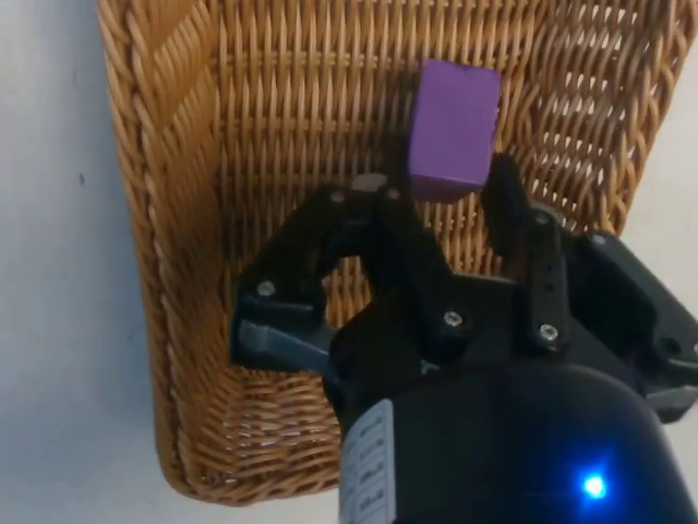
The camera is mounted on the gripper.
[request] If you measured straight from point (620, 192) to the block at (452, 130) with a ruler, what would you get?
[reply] 8.4 centimeters
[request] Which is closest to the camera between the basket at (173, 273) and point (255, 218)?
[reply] the basket at (173, 273)
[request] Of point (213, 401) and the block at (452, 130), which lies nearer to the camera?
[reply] the block at (452, 130)
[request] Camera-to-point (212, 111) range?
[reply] 25.9 centimeters
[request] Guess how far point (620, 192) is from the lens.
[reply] 26.3 centimeters
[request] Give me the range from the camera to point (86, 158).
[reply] 27.7 centimeters
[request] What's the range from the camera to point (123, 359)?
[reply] 33.8 centimeters
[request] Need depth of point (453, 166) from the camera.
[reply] 22.2 centimeters
